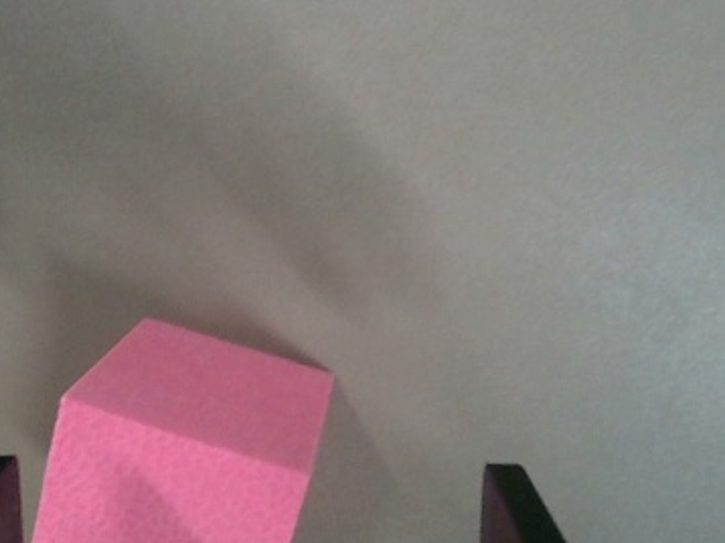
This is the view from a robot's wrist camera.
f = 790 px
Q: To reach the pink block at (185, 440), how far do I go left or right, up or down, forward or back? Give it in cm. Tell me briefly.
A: Approximately 1.6 cm left, 0.9 cm up and 1.2 cm forward.
